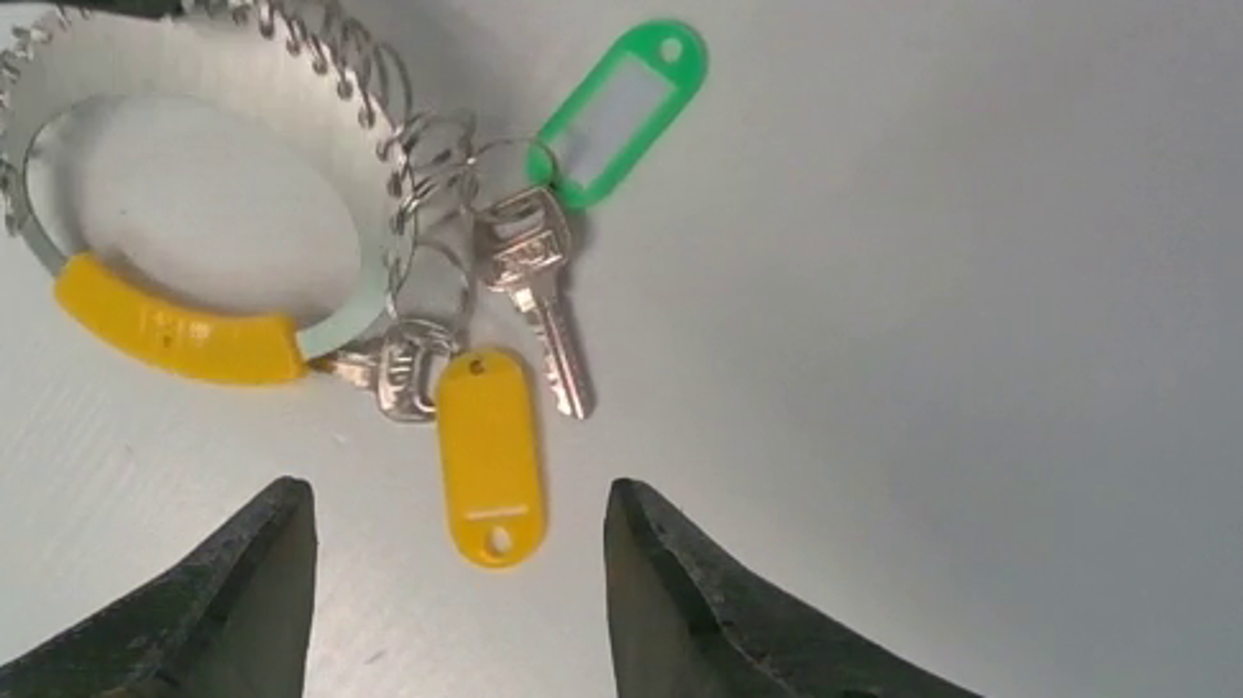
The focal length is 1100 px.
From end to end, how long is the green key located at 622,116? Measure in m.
0.046
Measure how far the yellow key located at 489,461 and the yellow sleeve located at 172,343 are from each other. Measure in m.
0.087
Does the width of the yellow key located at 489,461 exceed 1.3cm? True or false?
True.
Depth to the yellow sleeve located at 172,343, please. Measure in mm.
271
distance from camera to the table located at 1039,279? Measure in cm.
21.0
